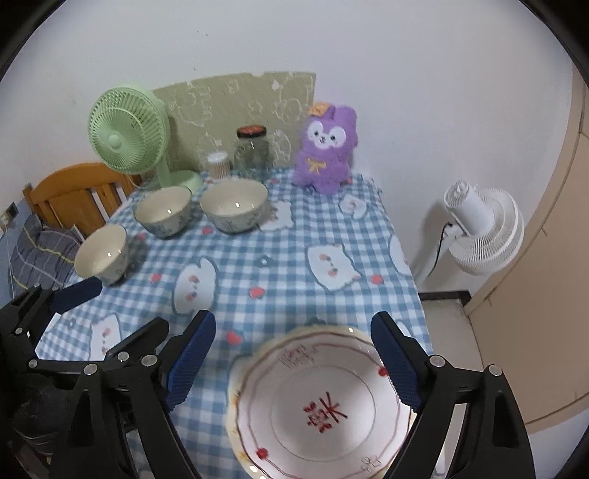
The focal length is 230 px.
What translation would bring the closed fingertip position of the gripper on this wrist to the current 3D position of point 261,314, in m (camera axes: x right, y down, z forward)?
(-0.045, 0.050, 0.182)

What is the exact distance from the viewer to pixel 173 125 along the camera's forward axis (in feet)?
1.643

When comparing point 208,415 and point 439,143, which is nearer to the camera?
point 208,415

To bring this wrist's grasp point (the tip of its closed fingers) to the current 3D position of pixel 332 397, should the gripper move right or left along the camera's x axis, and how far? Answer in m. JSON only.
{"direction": "right", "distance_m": 0.043}

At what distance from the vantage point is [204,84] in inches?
16.71

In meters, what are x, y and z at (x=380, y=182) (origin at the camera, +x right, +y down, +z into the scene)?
(0.267, -0.214, 0.632)

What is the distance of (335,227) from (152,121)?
0.421 metres

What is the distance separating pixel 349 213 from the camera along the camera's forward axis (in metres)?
0.464

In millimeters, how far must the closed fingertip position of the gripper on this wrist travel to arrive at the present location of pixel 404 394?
76

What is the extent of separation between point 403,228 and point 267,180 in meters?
0.519

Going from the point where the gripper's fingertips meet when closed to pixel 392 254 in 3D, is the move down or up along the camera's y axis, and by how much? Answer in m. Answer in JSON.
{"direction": "up", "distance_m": 0.034}

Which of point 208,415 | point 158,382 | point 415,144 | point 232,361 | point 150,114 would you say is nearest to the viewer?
point 158,382

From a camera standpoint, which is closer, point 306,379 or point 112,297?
point 306,379

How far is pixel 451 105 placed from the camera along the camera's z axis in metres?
0.415

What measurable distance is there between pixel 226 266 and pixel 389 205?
566 millimetres

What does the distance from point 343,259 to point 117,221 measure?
1.798 ft

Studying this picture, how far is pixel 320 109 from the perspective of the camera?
1.496 ft

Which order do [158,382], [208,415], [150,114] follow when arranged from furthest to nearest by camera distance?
[150,114]
[208,415]
[158,382]

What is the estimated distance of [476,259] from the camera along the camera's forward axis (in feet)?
1.556

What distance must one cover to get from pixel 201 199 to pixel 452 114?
2.275 ft

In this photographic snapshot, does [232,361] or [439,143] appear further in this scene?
[439,143]

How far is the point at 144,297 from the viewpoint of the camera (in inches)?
12.52

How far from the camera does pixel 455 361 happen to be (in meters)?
0.872

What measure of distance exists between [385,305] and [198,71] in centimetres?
66.0

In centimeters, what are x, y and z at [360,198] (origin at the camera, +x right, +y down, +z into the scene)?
(16.4, -13.1, 51.9)

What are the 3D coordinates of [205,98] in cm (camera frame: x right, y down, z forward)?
(-22.5, -40.0, 45.5)

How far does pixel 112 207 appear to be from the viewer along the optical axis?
66.0 cm
